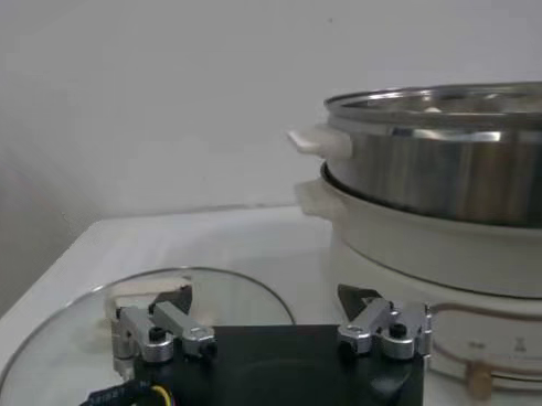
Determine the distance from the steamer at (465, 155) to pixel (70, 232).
71 cm
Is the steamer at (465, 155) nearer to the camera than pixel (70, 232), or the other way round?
the steamer at (465, 155)
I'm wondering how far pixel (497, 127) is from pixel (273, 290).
30 cm
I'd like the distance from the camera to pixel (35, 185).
67 cm
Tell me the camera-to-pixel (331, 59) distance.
63 cm
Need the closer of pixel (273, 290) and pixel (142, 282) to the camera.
pixel (142, 282)
